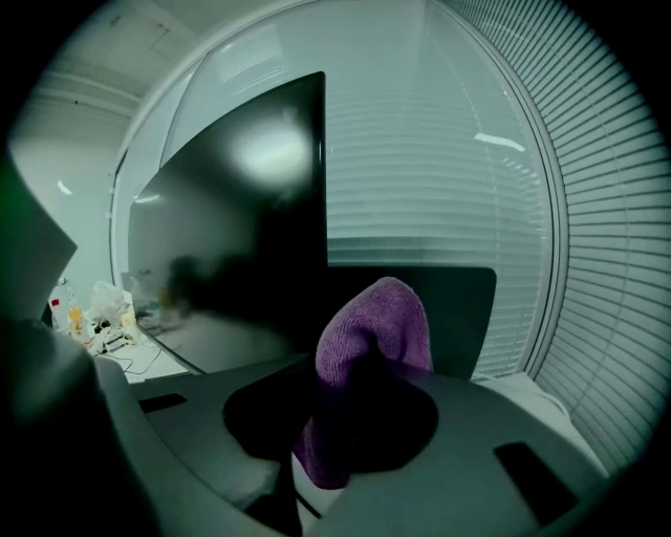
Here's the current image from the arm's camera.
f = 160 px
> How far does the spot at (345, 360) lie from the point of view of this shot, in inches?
Looks like 3.1 inches.
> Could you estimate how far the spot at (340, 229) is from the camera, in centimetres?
That's 24.3 centimetres.
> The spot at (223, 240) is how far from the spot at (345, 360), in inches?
Around 5.3 inches, point to point.
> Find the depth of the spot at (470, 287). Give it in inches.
7.9 inches or so.
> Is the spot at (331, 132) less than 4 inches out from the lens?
Nope
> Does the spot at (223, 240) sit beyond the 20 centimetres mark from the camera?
Nope
